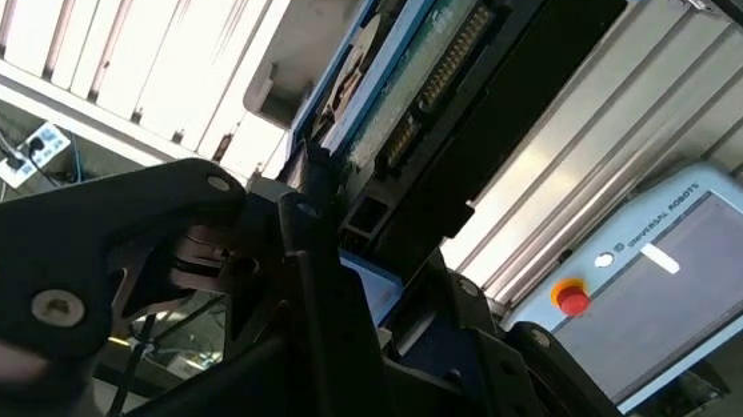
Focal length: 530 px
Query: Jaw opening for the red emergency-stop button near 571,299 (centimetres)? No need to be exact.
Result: ~3 cm
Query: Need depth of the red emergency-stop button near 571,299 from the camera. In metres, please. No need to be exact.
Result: ~0.53 m
